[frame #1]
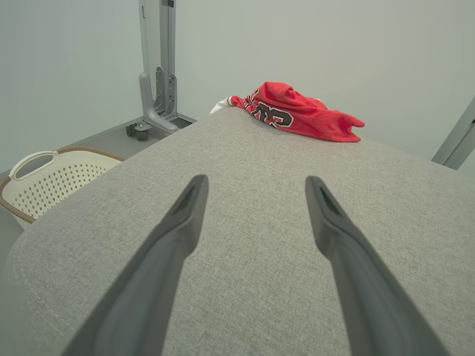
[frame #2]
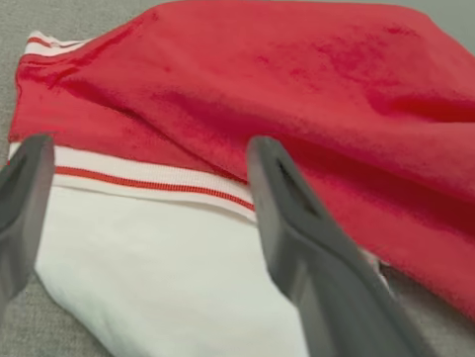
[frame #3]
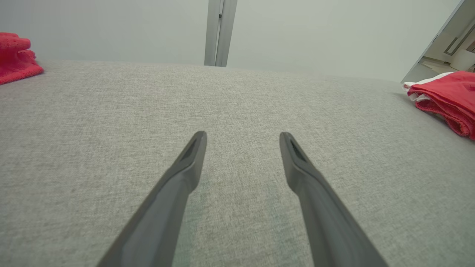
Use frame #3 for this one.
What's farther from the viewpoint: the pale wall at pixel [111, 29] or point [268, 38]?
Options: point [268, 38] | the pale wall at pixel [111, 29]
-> point [268, 38]
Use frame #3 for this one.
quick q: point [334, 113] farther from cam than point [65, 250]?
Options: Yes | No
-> Yes
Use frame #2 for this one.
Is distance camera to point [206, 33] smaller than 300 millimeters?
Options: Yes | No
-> Yes
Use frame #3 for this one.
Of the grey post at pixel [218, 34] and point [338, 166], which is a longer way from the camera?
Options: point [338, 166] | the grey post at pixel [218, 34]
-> the grey post at pixel [218, 34]
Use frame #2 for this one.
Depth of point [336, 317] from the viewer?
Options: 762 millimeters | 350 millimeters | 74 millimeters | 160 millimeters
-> 74 millimeters
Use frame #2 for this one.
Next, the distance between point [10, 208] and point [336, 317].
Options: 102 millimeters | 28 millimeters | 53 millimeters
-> 53 millimeters
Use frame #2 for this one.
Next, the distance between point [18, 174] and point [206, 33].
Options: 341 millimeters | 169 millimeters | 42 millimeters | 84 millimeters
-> 169 millimeters
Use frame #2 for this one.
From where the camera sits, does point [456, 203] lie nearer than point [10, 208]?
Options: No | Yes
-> No
